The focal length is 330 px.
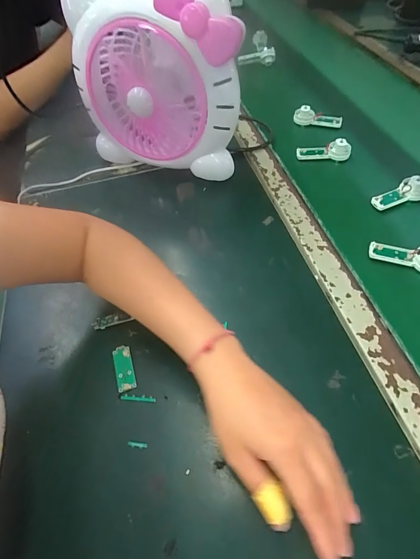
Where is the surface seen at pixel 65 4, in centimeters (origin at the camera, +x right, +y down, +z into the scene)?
(-19.4, -37.1, 42.6)

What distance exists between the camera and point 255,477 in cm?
24.0

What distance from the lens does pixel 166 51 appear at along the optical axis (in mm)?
408

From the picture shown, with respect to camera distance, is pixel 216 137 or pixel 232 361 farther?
pixel 216 137

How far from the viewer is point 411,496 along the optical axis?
11.40 inches

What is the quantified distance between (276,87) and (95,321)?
756 millimetres

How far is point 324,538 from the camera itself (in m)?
0.223

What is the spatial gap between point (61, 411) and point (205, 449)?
0.155 metres

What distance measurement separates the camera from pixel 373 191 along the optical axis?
0.493 m

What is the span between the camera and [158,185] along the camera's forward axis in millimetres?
559

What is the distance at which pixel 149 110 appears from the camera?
447 millimetres

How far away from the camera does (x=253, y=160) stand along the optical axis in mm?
569

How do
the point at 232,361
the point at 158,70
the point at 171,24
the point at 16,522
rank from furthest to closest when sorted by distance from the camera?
the point at 158,70 → the point at 171,24 → the point at 16,522 → the point at 232,361

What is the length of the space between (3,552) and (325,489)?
10.74 inches

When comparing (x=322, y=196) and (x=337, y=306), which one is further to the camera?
(x=322, y=196)

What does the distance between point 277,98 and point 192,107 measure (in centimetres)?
46.4

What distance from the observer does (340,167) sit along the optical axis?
55.1 cm

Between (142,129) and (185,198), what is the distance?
0.127 m

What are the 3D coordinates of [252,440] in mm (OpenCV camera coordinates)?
(31, 115, 238)

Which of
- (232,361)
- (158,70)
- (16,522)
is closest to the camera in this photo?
(232,361)

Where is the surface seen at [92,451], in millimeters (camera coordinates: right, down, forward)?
(-113, 165, 328)

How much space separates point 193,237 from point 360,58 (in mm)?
750

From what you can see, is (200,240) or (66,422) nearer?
(66,422)
